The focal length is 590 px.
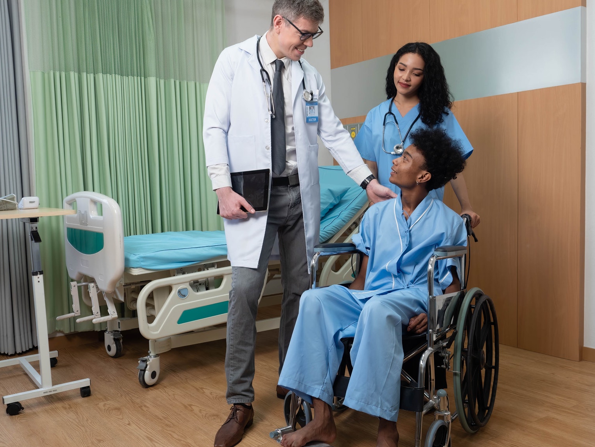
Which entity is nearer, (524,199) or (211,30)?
(524,199)

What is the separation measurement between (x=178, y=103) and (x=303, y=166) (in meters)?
1.74

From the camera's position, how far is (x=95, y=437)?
2142mm

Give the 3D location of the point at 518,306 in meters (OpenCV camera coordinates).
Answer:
(1.19, 0.45, 3.14)

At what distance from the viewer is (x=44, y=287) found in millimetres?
3201

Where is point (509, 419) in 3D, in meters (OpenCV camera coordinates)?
(0.81, 0.74, 2.21)

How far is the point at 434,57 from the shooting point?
8.14 ft

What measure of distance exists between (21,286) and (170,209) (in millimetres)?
950

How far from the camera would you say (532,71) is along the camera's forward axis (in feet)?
9.89

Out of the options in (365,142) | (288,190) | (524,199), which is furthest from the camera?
(524,199)

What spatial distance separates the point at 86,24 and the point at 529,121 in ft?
8.19

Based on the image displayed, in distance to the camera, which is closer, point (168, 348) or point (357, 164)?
point (357, 164)

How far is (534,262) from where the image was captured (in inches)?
120

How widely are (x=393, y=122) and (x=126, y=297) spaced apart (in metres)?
1.61

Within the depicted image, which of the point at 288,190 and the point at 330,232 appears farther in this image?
the point at 330,232

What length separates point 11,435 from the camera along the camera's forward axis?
218 cm

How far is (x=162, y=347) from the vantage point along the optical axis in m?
2.74

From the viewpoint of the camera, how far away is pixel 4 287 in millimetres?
3181

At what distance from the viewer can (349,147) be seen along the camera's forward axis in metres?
2.33

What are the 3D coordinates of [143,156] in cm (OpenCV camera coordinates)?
(-93, -40, 355)

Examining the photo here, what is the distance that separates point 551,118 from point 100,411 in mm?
2509

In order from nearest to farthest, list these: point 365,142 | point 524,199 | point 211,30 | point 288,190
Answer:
point 288,190 < point 365,142 < point 524,199 < point 211,30

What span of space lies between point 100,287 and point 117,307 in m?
0.69
